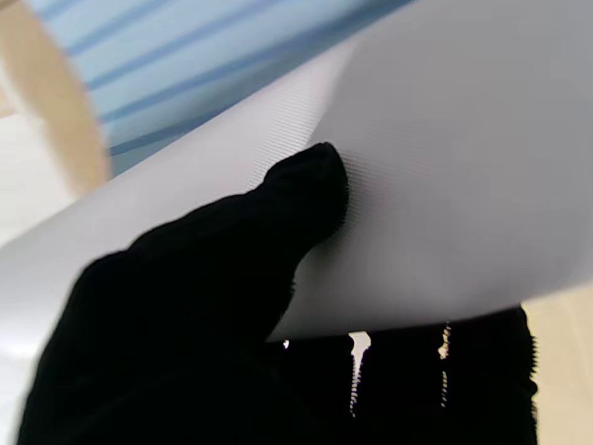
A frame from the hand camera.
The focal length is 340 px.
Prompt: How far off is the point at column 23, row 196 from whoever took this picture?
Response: Estimated at 50.4 centimeters.

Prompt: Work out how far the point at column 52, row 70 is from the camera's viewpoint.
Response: The depth is 45.6 centimeters.

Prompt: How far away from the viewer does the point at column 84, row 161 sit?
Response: The camera is 46.6 centimeters from the point at column 84, row 161.

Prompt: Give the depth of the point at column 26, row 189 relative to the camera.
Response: Close to 50.5 centimeters.

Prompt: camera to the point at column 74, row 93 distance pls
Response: The depth is 46.5 centimeters.

